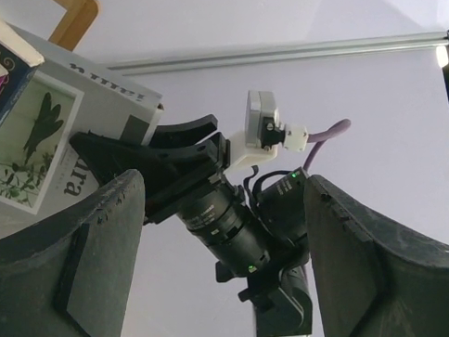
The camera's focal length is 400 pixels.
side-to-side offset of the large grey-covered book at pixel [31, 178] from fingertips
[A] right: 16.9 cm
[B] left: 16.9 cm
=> [B] left: 16.9 cm
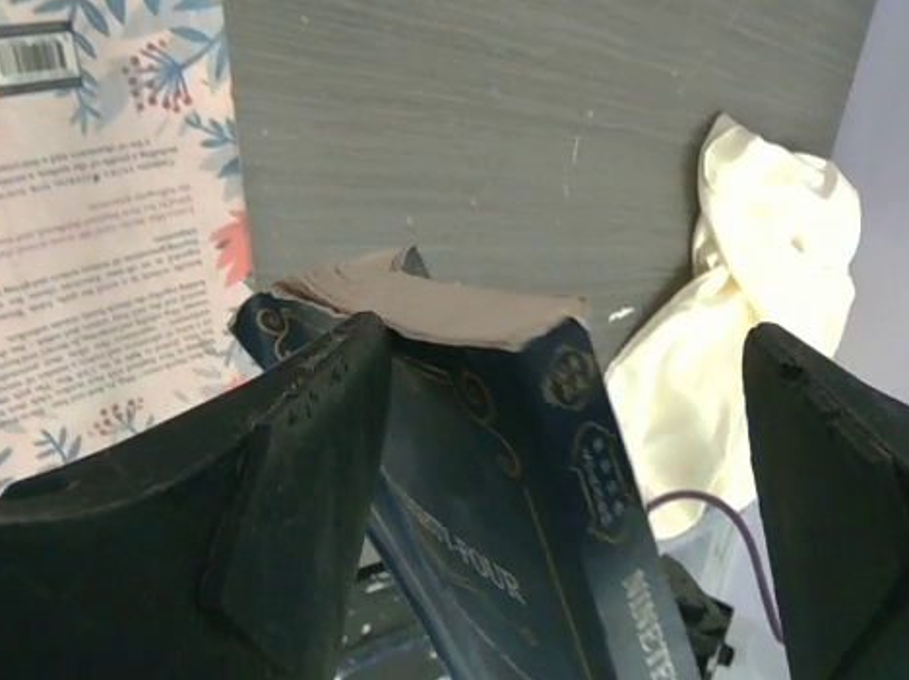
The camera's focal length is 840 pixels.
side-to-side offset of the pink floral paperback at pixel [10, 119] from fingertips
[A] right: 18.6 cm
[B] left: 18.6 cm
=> [B] left: 18.6 cm
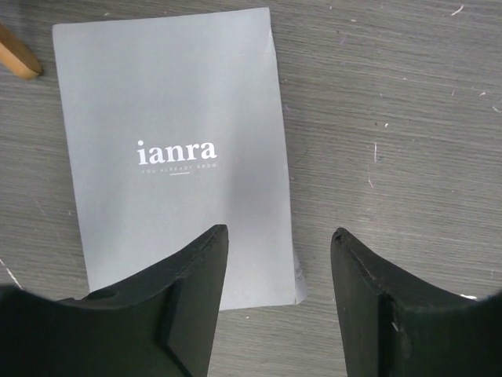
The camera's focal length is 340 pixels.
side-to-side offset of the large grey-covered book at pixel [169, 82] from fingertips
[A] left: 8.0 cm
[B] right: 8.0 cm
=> [A] left: 8.0 cm
